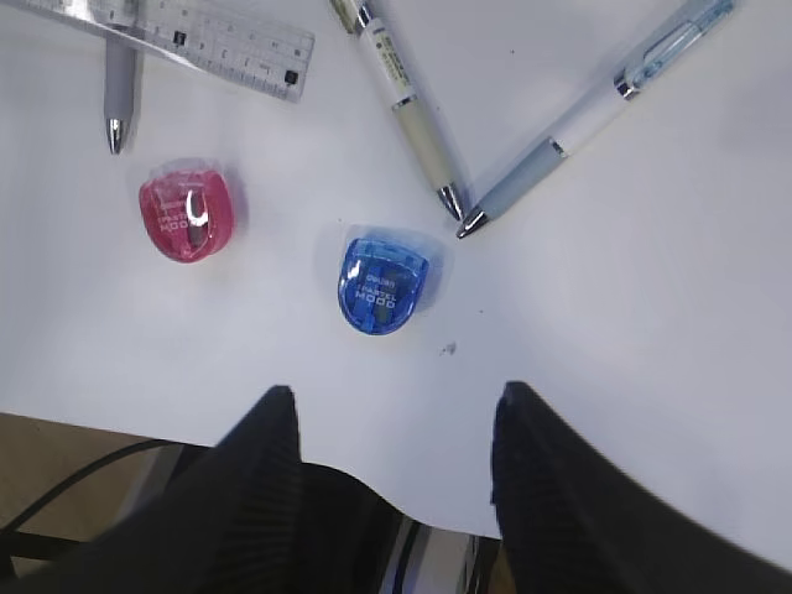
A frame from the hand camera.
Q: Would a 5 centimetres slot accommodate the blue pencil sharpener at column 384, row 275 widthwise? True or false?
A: True.
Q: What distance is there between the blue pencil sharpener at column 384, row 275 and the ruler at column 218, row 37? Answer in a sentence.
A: Going straight from the blue pencil sharpener at column 384, row 275 to the ruler at column 218, row 37 covers 12.5 centimetres.
